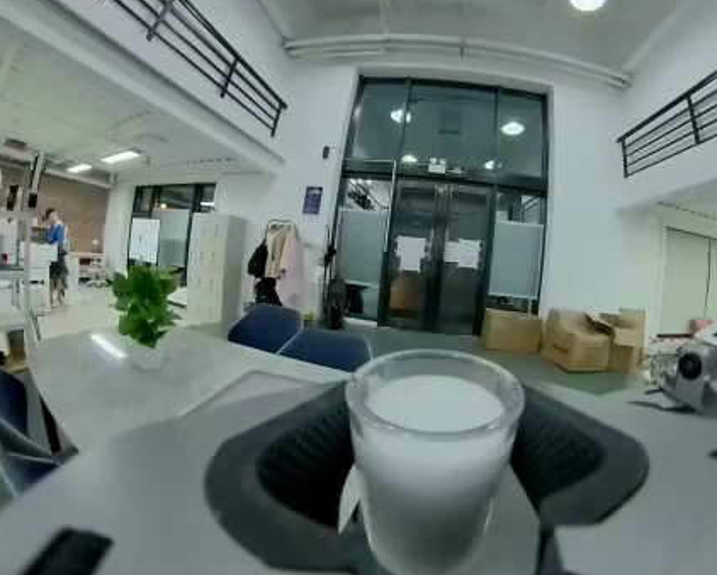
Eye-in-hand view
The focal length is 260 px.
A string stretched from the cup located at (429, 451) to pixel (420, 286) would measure 403 cm.
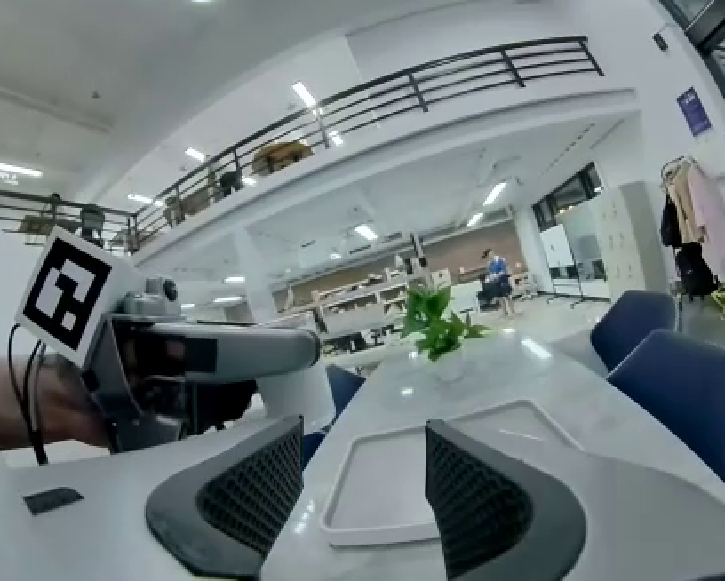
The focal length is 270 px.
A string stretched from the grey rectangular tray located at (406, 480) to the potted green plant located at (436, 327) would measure 46 cm.
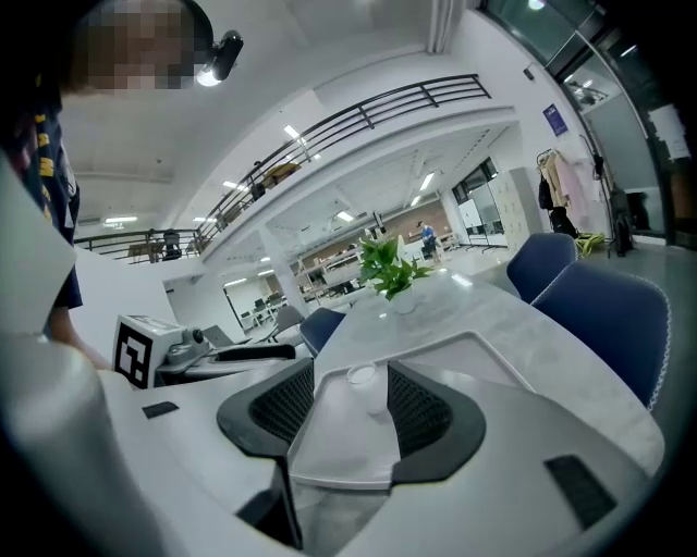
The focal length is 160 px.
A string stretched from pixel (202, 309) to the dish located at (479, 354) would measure 592 cm.
